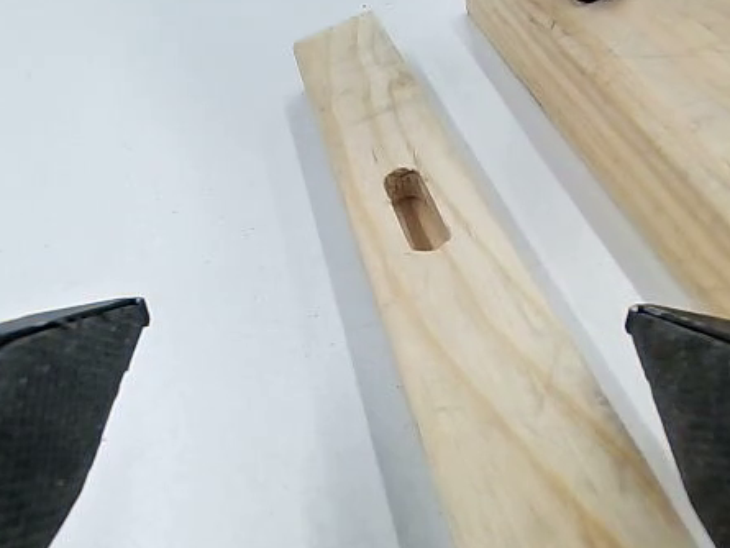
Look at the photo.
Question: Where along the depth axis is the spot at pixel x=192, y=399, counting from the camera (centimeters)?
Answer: Around 14.7 cm.

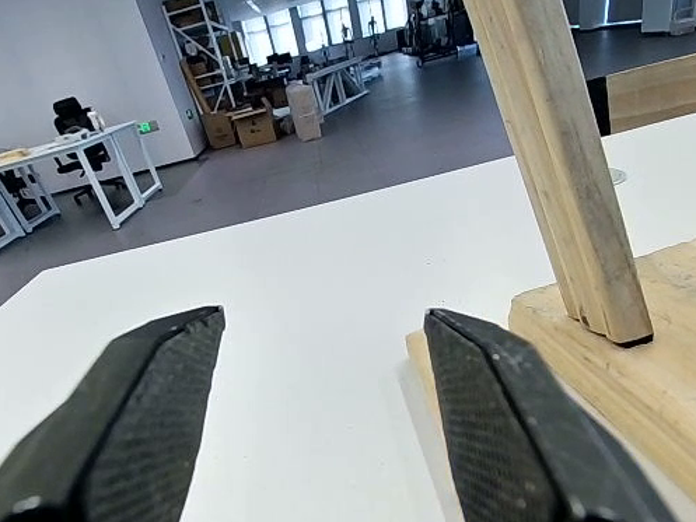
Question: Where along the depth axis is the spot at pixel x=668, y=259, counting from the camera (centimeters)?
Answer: Around 26.3 cm.

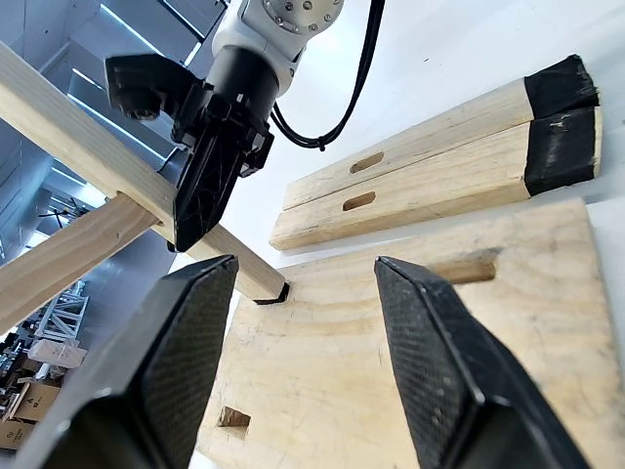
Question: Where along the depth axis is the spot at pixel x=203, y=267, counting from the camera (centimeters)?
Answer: Around 8.0 cm.

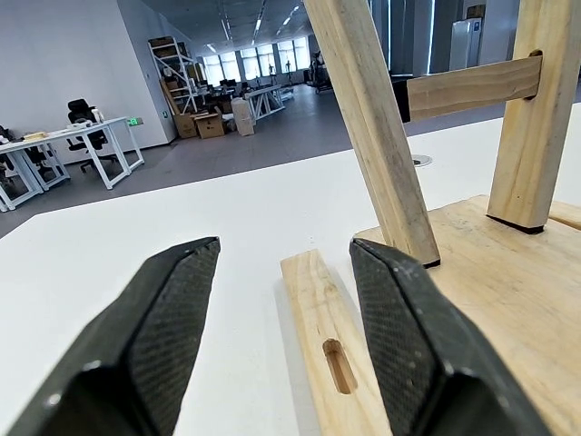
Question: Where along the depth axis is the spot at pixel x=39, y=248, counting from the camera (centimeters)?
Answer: Around 41.6 cm.

